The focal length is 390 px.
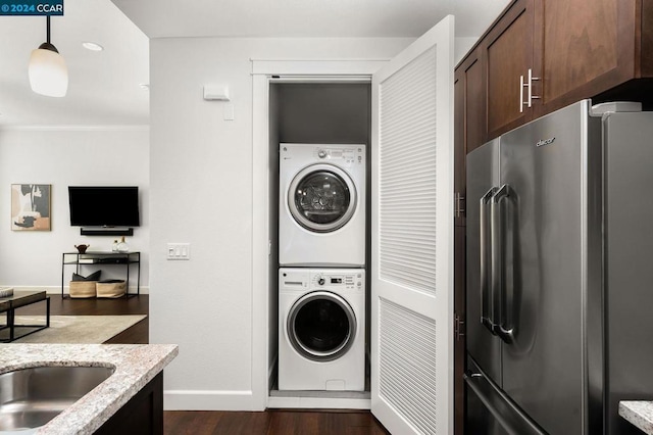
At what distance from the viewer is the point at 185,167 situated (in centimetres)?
265

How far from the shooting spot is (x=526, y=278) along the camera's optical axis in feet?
4.17

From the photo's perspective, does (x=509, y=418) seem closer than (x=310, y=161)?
Yes

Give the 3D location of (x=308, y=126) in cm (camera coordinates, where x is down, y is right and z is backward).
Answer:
(-96, -19, -409)

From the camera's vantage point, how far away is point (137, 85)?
427cm

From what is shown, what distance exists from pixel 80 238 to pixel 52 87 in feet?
18.0

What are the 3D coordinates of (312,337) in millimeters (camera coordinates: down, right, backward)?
(898, -103, -2922)

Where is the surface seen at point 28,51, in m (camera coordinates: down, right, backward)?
(-1.42, -2.55, -3.33)

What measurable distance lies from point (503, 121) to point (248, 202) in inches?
64.9

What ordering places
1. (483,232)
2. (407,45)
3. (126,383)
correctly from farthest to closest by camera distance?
1. (407,45)
2. (483,232)
3. (126,383)

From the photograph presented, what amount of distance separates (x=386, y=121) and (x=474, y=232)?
3.19ft

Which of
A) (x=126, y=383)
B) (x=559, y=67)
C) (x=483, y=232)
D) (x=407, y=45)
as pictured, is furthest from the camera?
(x=407, y=45)

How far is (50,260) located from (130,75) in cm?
420

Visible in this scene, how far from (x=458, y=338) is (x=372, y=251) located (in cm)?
73

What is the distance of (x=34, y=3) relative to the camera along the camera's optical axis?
5.42 feet

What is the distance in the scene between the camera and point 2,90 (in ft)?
14.7

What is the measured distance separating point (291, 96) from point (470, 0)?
202cm

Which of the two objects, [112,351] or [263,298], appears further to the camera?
[263,298]

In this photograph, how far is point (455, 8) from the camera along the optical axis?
2.25 meters

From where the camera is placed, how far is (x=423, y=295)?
6.65 ft

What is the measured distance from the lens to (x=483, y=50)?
1.89 metres

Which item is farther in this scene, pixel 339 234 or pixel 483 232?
pixel 339 234

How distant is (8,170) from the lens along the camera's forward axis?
21.2ft
